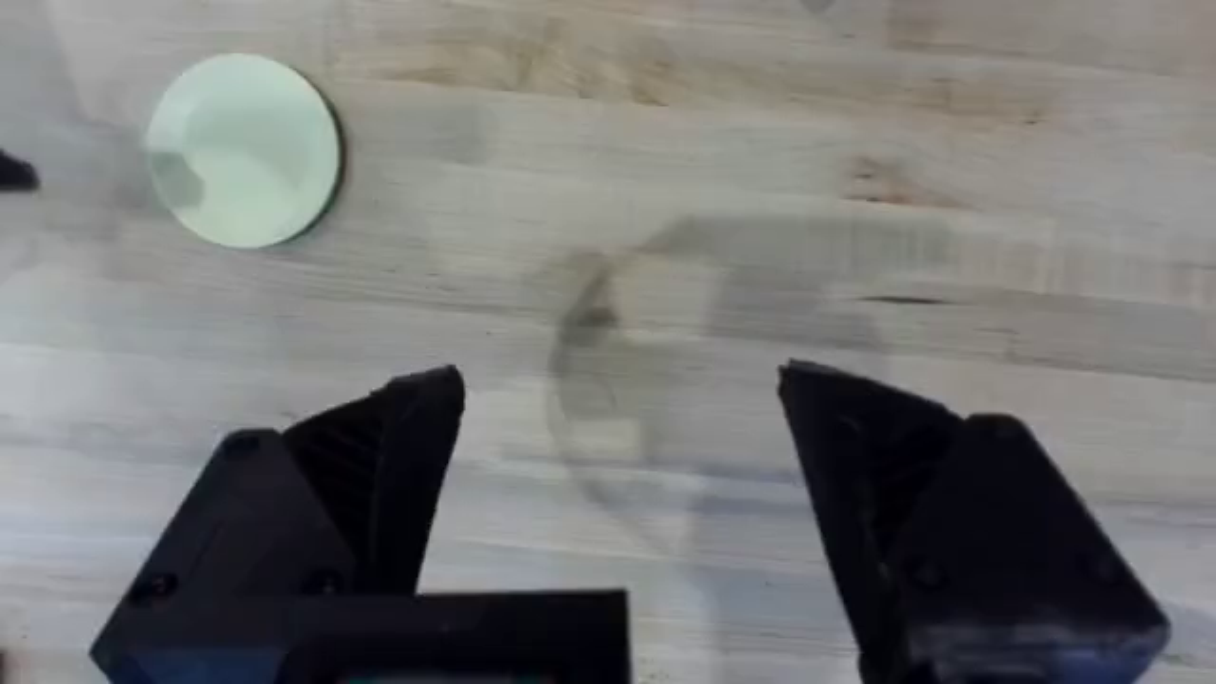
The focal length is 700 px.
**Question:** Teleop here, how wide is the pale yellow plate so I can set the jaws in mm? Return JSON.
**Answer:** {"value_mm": 119}

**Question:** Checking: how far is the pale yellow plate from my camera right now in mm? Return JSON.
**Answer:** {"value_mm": 422}

